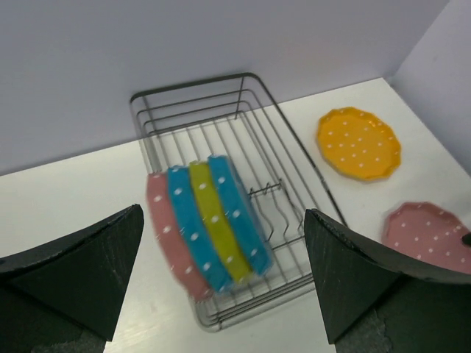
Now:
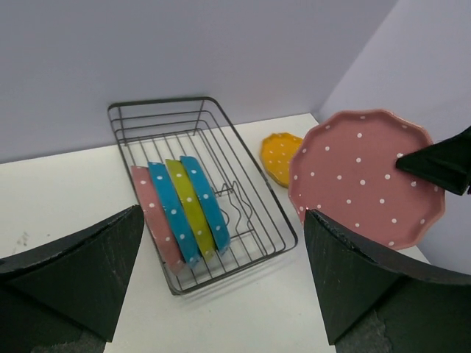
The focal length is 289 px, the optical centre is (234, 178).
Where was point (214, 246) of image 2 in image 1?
[250, 271]
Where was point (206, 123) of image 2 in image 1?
[248, 103]
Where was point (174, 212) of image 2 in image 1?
[194, 237]
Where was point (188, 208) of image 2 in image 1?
[213, 231]
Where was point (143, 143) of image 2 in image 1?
[177, 133]
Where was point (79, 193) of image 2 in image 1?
[109, 196]
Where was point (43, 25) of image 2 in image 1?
[27, 10]
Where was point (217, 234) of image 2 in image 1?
[253, 260]
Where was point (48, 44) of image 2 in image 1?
[41, 33]
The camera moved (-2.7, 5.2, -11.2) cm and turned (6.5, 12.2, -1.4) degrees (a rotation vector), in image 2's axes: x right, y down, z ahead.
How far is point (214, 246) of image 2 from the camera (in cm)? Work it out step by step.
In image 1: (250, 271)
Lens distortion: small
With the camera's turn undone = (250, 271) rotated by (-6.5, -12.2, 1.4) degrees = (184, 310)
Parallax in y = 310 - 246 = 64 px
Pixels from centre = 310 - 178 = 132 px
Depth = (focal length · move down - pixels from centre · move ahead) / parallax = (289 · 5.2 - 132 · (-11.2)) / 64 = (1502.8 - (-1478.4)) / 64 = 2981.2 / 64 = 46.6 cm
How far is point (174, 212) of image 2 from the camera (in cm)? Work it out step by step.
In image 1: (194, 237)
Lens distortion: small
With the camera's turn undone = (194, 237) rotated by (-6.5, -12.2, 1.4) degrees = (124, 275)
Parallax in y = 275 - 212 = 63 px
Pixels from centre = 275 - 178 = 97 px
Depth = (focal length · move down - pixels from centre · move ahead) / parallax = (289 · 5.2 - 97 · (-11.2)) / 63 = (1502.8 - (-1086.4)) / 63 = 2589.2 / 63 = 41.1 cm
